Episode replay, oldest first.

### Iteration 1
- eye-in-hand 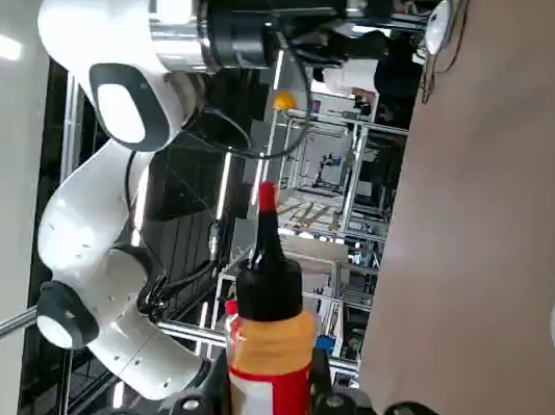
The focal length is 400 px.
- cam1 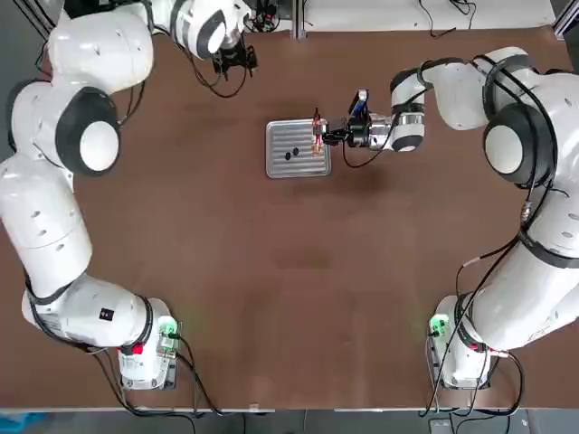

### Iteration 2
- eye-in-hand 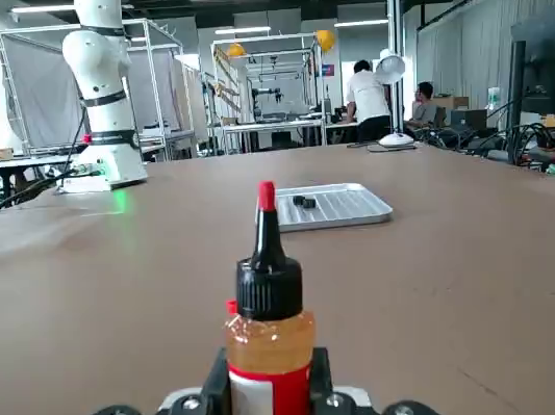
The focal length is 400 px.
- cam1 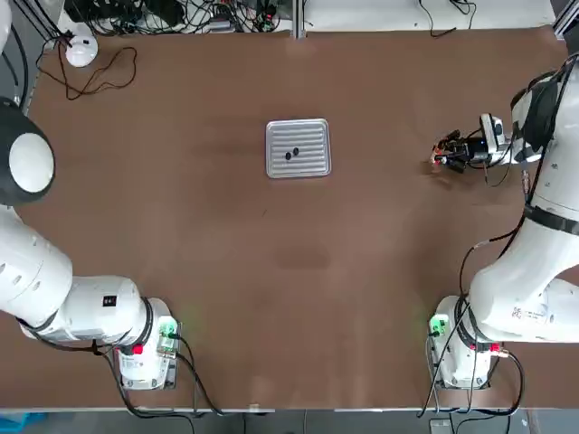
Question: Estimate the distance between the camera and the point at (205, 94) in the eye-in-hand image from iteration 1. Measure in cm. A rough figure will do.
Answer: 44

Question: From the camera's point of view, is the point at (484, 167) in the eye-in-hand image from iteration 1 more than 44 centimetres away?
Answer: Yep

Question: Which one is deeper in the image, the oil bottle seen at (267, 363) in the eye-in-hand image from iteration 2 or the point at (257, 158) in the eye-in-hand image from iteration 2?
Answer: point at (257, 158) in the eye-in-hand image from iteration 2

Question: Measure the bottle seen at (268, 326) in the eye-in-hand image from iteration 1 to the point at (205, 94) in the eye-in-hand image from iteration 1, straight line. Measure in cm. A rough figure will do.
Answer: 37

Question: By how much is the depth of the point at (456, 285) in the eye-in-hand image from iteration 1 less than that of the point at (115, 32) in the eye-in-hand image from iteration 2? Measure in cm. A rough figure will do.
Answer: 51

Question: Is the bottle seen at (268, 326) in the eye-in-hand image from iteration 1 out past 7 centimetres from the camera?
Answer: Yep

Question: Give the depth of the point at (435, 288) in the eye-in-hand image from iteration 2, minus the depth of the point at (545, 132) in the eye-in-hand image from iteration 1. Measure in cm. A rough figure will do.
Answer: -5

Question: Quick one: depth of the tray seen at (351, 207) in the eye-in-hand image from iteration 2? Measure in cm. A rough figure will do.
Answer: 64

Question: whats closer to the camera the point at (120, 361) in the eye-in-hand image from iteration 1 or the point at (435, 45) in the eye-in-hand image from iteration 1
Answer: point at (120, 361) in the eye-in-hand image from iteration 1

